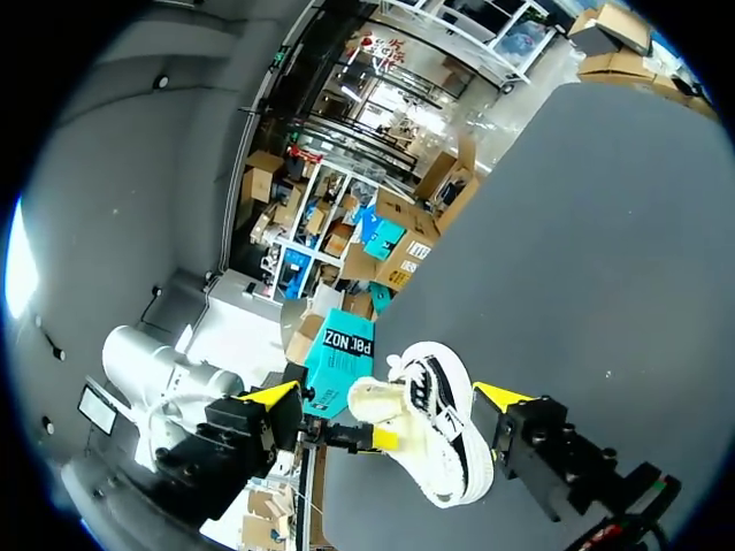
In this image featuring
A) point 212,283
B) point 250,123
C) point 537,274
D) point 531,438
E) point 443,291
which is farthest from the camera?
point 212,283

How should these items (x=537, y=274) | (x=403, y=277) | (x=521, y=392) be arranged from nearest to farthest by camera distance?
(x=521, y=392) < (x=537, y=274) < (x=403, y=277)

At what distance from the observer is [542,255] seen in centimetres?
24.8

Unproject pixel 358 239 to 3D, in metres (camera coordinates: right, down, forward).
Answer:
(-0.098, -0.376, 2.537)

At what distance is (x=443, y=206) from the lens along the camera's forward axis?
1.736 meters

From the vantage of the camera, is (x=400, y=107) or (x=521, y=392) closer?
(x=521, y=392)

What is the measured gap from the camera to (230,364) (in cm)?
287.6

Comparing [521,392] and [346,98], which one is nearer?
[521,392]

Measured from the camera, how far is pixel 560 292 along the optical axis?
203 millimetres

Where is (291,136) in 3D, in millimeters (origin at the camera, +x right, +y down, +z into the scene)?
(-1169, -2117, 3105)

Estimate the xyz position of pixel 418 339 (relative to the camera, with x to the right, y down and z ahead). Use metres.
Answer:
(0.101, 0.129, 0.465)

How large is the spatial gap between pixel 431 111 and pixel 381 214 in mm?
3721

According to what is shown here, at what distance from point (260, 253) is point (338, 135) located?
2173 mm

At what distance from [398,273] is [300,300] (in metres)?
1.574

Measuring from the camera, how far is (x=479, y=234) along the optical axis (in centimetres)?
40.7

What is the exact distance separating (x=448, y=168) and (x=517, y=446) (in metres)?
2.073

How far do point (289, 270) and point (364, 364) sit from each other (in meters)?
2.999

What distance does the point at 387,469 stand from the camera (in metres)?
0.346

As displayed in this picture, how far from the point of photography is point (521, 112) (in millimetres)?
1573

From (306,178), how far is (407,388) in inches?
106.38

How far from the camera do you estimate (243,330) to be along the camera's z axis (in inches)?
129.10

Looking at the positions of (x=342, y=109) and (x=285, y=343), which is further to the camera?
(x=342, y=109)

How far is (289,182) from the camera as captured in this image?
8.153ft
